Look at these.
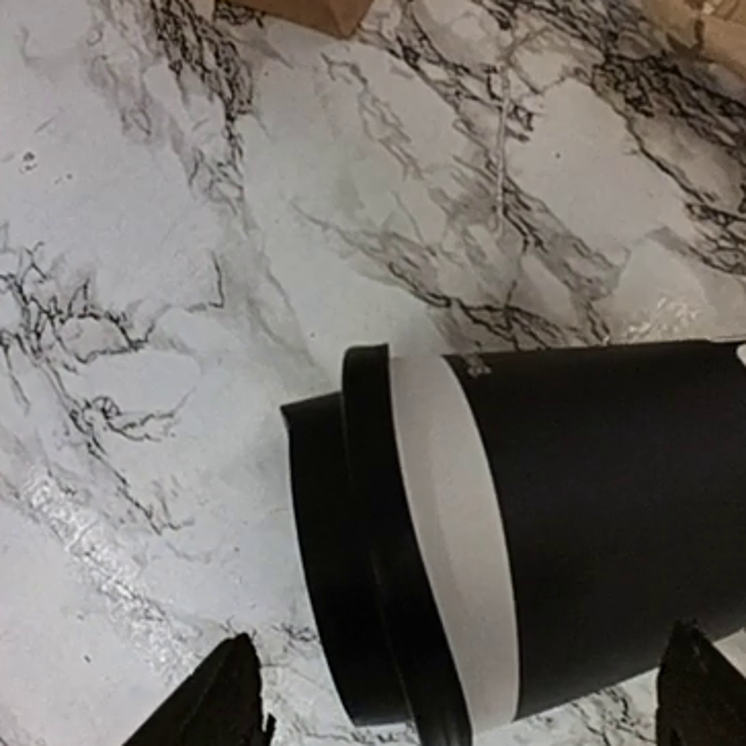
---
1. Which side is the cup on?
right
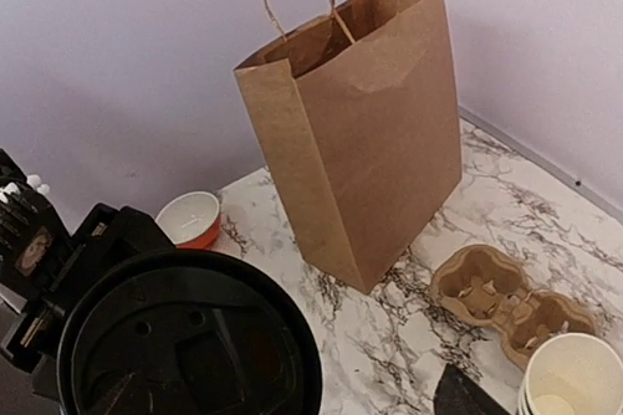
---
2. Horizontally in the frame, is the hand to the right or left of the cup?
left
